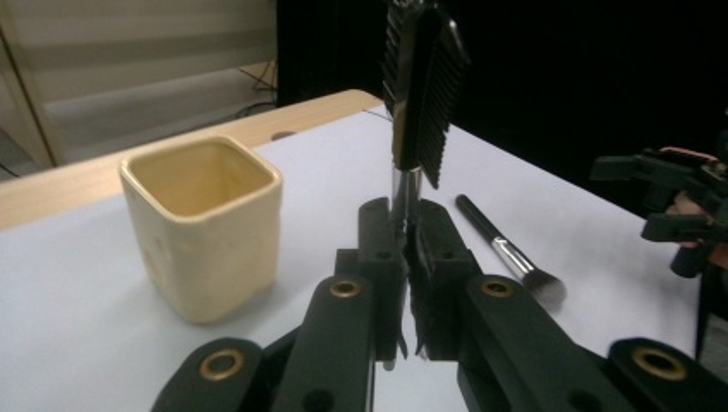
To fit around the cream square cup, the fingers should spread 9.7 centimetres.
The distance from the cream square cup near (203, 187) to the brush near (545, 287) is 31.2 centimetres.
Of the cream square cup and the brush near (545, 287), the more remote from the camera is the brush.
